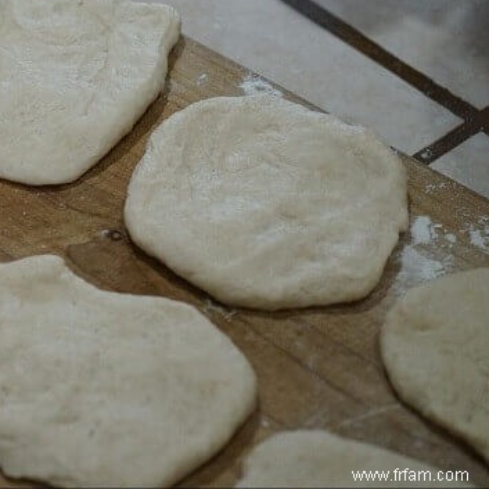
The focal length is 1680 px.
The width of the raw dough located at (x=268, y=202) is 9.6 centimeters.
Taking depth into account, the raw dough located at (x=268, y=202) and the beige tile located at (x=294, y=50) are 13.9 centimeters apart.
